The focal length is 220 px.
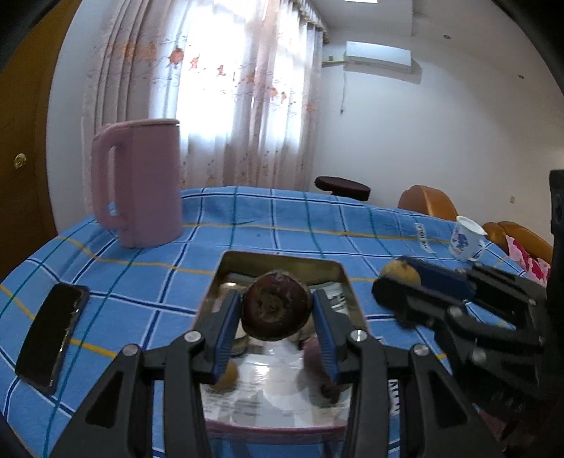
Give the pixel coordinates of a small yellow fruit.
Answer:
(227, 377)

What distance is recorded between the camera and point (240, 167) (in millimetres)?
1382

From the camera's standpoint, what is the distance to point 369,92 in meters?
1.908

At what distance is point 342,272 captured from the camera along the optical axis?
249mm

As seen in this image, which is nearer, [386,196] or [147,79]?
[147,79]

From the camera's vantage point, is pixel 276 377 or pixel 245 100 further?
pixel 245 100

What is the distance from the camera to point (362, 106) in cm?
203.0

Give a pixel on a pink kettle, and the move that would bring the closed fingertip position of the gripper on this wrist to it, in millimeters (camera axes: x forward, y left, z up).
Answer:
(138, 183), offset (145, 212, 123)

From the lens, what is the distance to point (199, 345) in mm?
72

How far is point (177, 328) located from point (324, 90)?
282.2 cm

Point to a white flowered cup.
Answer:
[465,237]

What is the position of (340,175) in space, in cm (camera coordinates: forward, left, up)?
(245.6, -78.4, 79.1)

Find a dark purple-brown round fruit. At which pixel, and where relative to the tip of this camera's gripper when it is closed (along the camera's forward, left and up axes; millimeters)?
(276,305), offset (-22, 0, 1)

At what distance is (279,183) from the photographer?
2.134 meters

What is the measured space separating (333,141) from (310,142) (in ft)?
1.050

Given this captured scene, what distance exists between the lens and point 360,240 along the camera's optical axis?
16.84 inches

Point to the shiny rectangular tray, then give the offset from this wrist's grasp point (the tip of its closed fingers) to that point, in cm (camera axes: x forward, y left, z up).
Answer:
[282, 260], offset (13.1, -0.8, 1.1)

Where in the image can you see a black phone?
[53, 338]

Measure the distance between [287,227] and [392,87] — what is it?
257.1 cm

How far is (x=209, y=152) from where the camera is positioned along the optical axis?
1.145m

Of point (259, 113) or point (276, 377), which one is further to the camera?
point (259, 113)

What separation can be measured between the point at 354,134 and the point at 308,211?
90.30 inches

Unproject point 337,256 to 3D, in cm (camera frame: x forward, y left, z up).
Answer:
(36.2, -10.7, -2.7)
